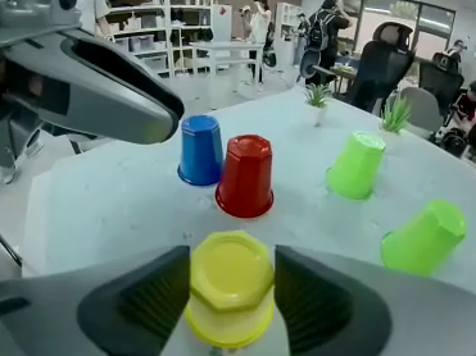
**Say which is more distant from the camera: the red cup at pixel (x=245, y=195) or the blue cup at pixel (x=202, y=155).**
The blue cup is further away.

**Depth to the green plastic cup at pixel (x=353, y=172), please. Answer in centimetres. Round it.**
Around 23 centimetres.

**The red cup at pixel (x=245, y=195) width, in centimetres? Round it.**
roughly 5 centimetres

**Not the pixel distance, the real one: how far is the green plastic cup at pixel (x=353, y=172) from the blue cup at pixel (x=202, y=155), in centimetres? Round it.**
Best guess: 20 centimetres.

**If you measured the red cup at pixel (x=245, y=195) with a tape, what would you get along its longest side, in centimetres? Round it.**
9 centimetres or so.

